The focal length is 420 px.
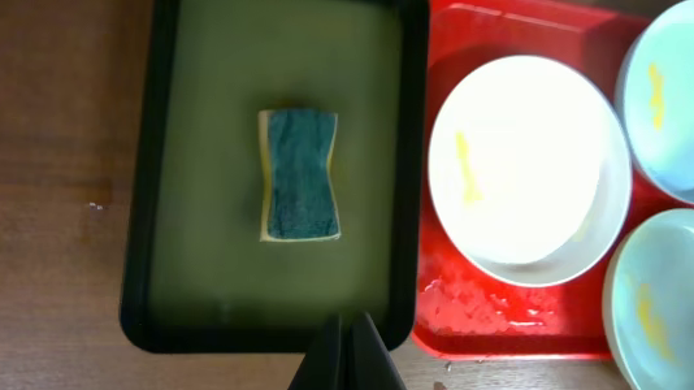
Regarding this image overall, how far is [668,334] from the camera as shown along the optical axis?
0.373 m

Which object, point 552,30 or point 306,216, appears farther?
point 552,30

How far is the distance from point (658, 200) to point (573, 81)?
14.7 cm

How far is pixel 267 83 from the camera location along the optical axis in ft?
1.033

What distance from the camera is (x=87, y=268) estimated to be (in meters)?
0.286

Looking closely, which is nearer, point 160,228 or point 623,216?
point 160,228

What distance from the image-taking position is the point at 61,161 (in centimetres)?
28.6

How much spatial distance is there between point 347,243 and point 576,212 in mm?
207

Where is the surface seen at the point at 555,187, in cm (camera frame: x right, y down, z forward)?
(18.2, -0.6, 36.4)

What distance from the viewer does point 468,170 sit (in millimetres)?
346

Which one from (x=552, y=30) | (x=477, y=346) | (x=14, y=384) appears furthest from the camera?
(x=552, y=30)

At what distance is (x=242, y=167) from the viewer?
308mm

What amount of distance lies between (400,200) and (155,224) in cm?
17.7

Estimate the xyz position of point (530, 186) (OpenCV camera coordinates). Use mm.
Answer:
(158, -7, 359)

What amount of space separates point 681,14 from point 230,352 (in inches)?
18.75

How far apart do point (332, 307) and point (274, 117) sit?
0.145 meters

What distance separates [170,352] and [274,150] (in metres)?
0.142

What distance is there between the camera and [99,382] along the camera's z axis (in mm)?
283

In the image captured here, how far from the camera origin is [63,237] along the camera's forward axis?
0.284 metres

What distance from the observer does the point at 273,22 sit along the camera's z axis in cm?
31.8

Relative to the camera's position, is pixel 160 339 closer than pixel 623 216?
Yes

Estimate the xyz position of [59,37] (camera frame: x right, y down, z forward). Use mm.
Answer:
(-200, -110, 290)

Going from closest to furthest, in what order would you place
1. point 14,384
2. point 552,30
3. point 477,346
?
point 14,384 < point 477,346 < point 552,30
